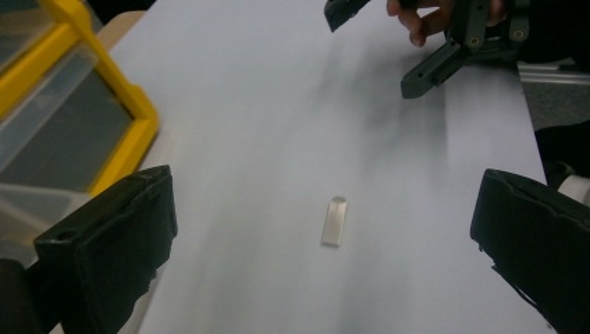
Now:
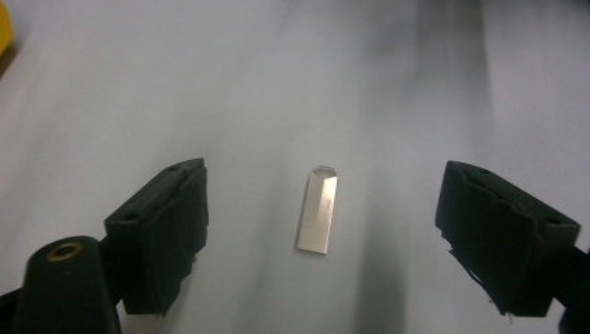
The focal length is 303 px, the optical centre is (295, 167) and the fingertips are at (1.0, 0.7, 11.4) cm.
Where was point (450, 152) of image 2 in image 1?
[419, 188]
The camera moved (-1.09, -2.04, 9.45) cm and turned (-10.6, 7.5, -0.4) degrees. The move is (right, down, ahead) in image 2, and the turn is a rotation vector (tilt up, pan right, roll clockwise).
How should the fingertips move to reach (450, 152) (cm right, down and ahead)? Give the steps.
Same point in image 1: (419, 188)
Lens distortion: small
Corrected for the turn = (419, 188) rotated by (10.6, -7.5, 0.4) degrees = (375, 133)
Shift in x = 375 - 450 = -75 px
Pixels from centre = 375 - 295 = 80 px
Depth = (focal length · move right - pixels from centre · move ahead) / shift = (303 · (-1.09) - 80 · 9.45) / (-75) = (-330.27 - 756) / (-75) = -1086.27 / (-75) = 14.5 cm
Right of the camera = (x - centre x) · depth / focal length = (450 - 295) · 14.5 / 303 = 7.4 cm
Down from the camera = (y - centre y) · depth / focal length = (152 - 167) · 14.5 / 303 = -0.7 cm
Offset = (right, down, depth) - fingertips = (7.4, -0.7, 14.5) - (1.0, 0.7, 11.4) = (6.4, -1.4, 3.1) cm
Between the fingers? no
